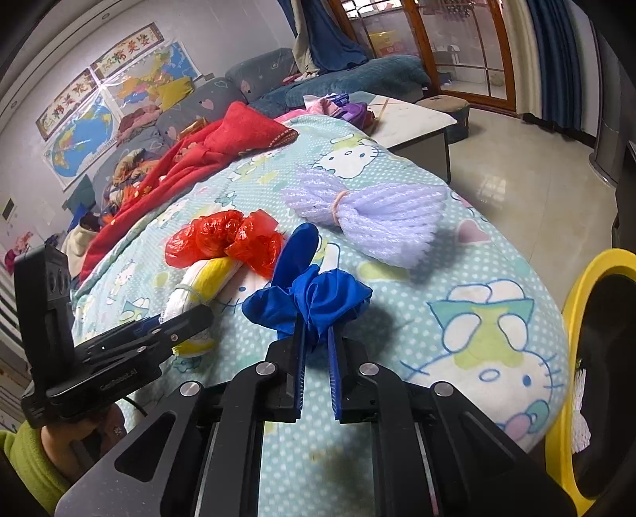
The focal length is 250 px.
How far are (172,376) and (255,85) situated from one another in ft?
9.54

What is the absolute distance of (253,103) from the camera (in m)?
2.04

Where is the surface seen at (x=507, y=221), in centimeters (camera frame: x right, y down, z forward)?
(77.3, -16.1, 75.2)

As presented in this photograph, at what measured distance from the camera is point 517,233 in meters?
0.70

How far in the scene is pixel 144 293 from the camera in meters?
0.28

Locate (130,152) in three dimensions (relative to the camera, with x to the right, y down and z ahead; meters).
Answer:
(-1.796, -1.057, 1.677)

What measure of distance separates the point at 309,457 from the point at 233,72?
3.10 metres

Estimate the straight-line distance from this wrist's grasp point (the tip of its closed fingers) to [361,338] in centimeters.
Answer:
3.1

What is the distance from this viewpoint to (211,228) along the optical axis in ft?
0.67

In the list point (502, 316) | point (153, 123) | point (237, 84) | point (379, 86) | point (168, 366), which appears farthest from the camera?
point (237, 84)

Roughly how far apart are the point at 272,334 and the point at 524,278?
0.19 meters

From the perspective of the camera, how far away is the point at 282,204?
0.897 feet

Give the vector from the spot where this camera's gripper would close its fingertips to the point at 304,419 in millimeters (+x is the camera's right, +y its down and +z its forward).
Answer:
(-8, 54, -11)

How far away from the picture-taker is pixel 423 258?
155 mm

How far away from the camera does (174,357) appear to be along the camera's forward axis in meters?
0.18

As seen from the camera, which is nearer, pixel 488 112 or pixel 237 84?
pixel 488 112

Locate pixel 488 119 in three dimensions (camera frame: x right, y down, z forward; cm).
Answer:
(127.4, -105.1, 123.5)

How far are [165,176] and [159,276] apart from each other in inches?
17.08

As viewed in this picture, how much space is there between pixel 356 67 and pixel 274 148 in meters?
1.81

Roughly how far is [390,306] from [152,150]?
2.54m

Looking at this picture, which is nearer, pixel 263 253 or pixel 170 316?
pixel 170 316

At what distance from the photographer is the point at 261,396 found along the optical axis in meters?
0.07

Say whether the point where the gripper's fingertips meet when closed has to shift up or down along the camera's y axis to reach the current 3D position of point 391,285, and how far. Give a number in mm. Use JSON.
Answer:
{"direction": "up", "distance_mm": 21}

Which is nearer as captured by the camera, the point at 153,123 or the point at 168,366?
the point at 168,366

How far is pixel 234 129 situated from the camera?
0.42 metres

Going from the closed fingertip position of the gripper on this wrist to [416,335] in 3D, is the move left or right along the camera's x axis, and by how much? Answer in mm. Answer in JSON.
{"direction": "right", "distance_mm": 55}

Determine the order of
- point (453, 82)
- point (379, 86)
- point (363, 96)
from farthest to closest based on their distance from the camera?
point (453, 82) → point (379, 86) → point (363, 96)
